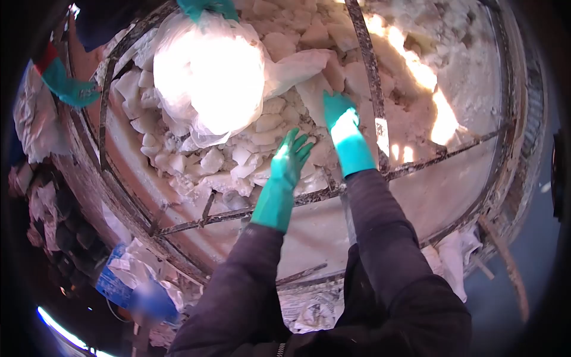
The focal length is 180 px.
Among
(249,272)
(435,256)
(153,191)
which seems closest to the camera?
(249,272)

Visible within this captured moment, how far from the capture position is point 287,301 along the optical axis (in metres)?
1.30

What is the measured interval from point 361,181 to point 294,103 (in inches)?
16.42

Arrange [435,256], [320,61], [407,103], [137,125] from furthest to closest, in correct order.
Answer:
[435,256] > [407,103] > [137,125] > [320,61]

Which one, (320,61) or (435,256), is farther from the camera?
(435,256)

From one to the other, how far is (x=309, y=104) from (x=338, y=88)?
0.15 meters

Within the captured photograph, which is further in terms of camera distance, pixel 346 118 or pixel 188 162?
pixel 188 162

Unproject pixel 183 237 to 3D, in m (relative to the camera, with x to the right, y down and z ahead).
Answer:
(-0.697, 0.414, 1.056)

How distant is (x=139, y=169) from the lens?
711 millimetres

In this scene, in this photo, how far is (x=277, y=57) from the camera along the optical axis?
478 mm

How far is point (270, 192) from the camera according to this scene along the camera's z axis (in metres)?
0.42

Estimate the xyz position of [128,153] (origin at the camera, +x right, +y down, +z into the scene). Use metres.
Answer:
(-0.801, -0.116, 0.665)

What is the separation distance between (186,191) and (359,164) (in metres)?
0.77

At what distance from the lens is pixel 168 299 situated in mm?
1207

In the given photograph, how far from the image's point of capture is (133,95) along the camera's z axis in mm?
494

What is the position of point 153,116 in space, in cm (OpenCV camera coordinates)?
(-60.4, -27.4, 64.0)

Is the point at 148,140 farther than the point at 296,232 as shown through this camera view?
No

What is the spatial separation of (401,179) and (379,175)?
1.979 feet

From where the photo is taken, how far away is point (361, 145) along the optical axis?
14.85 inches

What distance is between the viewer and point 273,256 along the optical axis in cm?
36.3

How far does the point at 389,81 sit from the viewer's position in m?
0.55

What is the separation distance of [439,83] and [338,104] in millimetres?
566

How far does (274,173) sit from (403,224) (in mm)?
309
